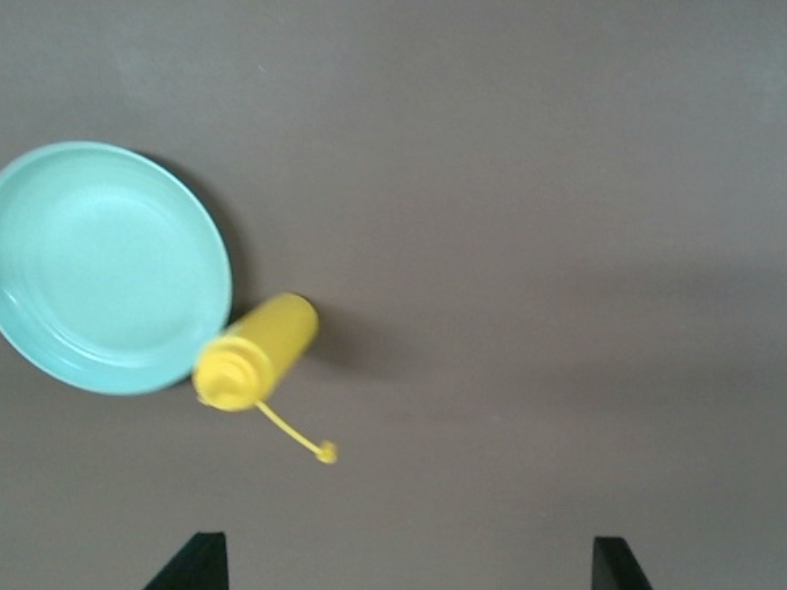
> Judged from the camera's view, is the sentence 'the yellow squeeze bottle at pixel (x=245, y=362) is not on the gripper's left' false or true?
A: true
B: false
B: false
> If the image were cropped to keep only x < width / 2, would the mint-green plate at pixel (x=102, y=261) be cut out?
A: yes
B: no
B: no
